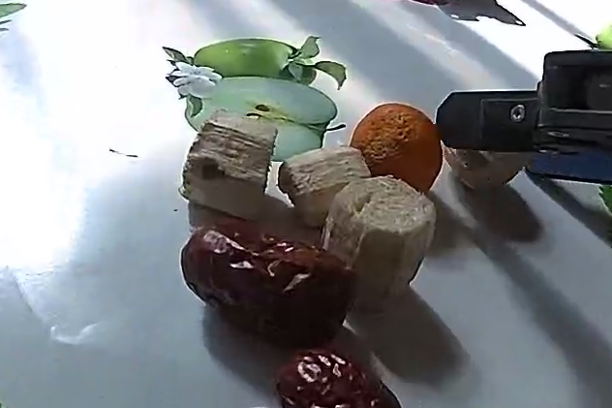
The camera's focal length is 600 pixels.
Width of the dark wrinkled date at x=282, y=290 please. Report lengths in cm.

The dark wrinkled date at x=282, y=290: about 2.4 centimetres.

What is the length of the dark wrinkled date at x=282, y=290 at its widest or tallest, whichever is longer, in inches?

I'd guess 1.7 inches.

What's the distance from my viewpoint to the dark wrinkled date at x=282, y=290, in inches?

Depth: 5.5 inches.

